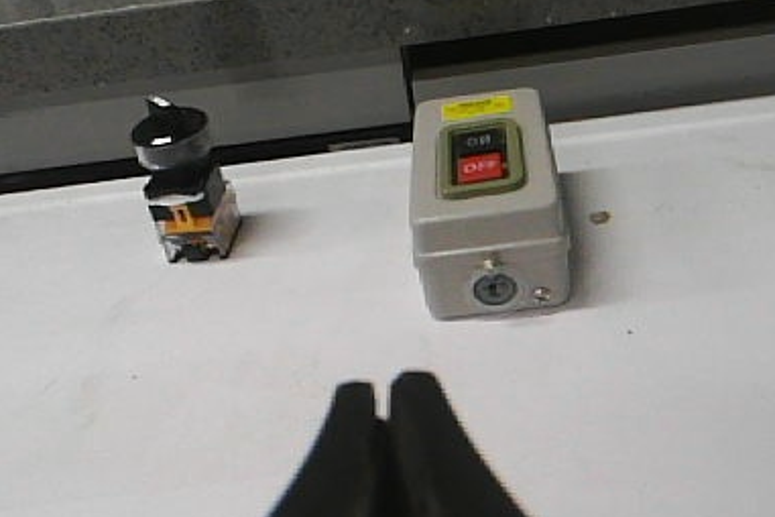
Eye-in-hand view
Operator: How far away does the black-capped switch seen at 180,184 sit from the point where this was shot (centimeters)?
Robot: 44.2 centimeters
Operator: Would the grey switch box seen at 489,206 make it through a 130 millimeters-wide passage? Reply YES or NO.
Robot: YES
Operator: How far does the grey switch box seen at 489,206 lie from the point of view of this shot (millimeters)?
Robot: 370 millimeters
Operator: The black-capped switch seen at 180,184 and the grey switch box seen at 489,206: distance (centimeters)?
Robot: 14.8 centimeters
